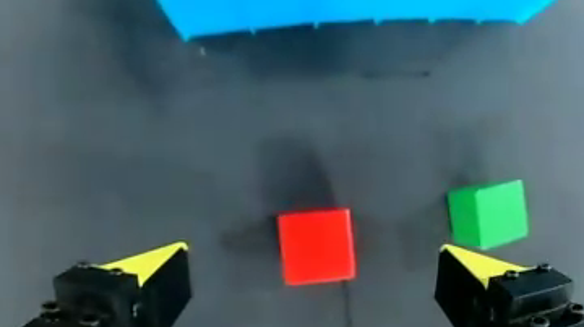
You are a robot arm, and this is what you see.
depth of the red cube at (315, 246): 0.136 m
true distance the red cube at (315, 246) to the green cube at (490, 214): 0.083 m
breadth of the red cube at (315, 246): 0.032 m
